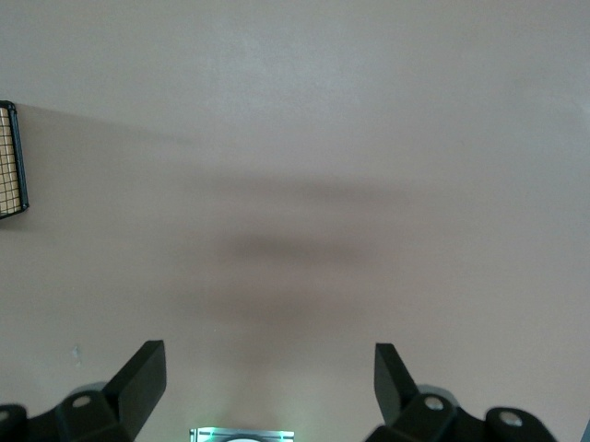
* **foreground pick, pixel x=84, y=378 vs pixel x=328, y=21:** Pixel x=328, y=21.
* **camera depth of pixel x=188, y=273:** 581 millimetres.
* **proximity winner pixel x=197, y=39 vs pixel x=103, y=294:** Pixel x=197, y=39.
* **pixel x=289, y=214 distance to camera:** 560 millimetres.
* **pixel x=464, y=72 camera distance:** 511 millimetres.
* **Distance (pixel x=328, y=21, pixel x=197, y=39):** 182 millimetres.
